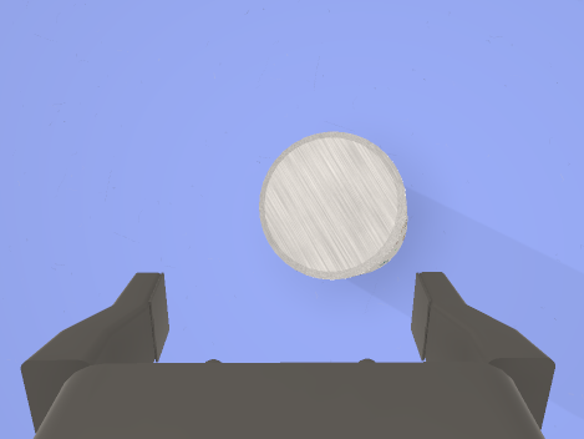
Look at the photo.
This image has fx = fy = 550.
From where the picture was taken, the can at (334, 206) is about 27 cm away.
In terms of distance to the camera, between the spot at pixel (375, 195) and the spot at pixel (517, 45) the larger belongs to the spot at pixel (517, 45).
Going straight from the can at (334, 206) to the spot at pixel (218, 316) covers 16 cm.
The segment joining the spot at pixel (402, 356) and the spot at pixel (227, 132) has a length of 20 cm.
